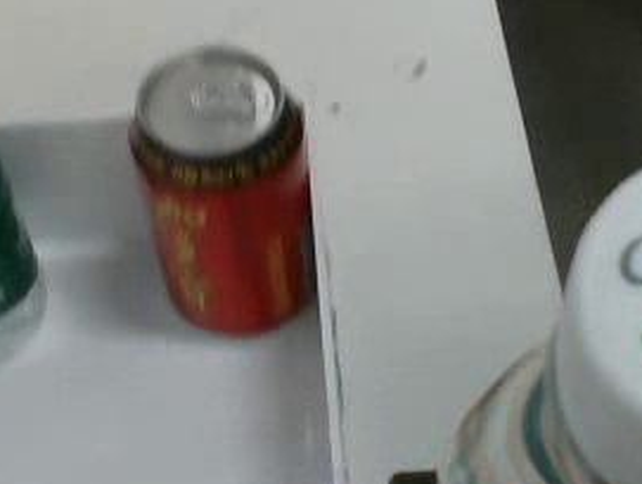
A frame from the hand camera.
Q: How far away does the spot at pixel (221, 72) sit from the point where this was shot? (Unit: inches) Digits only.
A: 21.1
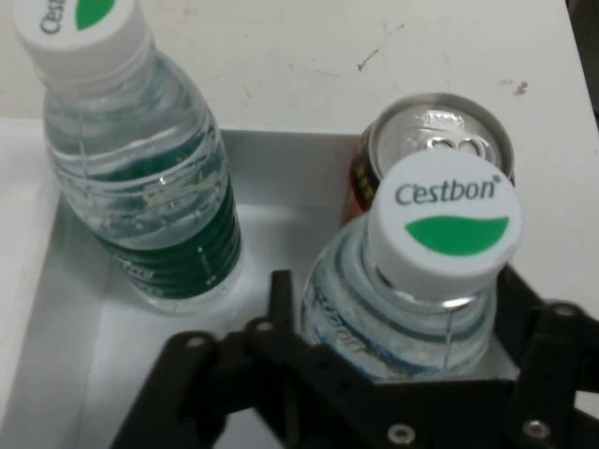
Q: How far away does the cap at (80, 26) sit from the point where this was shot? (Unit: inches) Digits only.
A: 5.6
